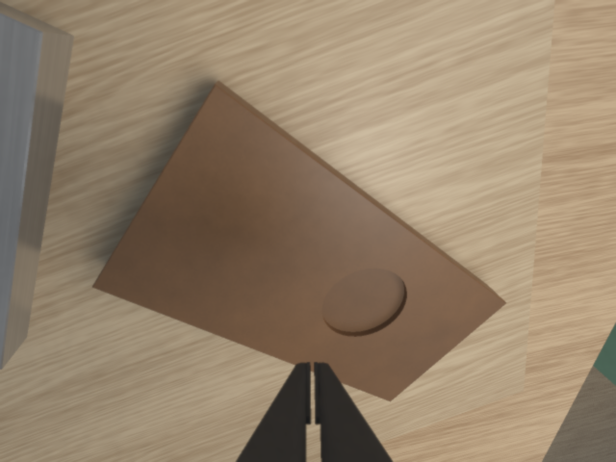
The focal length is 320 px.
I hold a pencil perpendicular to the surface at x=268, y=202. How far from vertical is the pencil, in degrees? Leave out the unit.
0
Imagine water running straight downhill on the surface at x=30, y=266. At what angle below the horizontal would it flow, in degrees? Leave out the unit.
90
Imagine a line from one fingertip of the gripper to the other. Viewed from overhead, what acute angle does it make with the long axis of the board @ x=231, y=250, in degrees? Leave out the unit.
39
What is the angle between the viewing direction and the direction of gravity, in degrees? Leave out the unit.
30
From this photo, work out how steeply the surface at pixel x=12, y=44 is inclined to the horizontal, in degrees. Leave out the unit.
0
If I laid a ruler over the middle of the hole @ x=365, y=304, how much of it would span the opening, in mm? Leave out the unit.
45
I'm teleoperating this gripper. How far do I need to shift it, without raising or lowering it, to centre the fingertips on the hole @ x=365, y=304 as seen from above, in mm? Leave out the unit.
42
